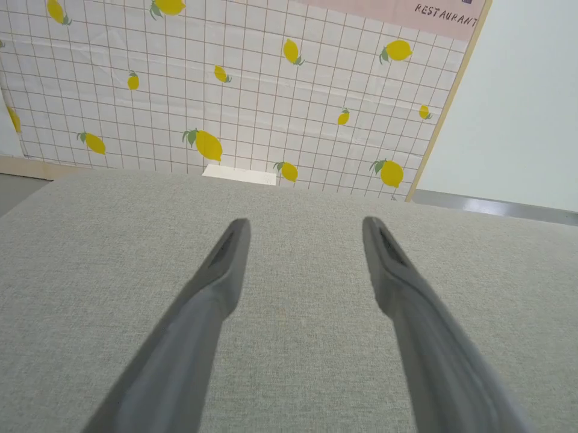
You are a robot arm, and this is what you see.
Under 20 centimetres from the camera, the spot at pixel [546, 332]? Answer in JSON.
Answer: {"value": false}
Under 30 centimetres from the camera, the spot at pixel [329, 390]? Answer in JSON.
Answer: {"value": true}
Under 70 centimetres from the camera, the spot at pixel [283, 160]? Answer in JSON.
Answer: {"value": false}
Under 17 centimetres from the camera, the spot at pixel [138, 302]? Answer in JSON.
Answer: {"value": false}
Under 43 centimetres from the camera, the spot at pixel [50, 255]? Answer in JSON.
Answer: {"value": true}
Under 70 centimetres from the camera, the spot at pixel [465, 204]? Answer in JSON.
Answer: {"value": false}
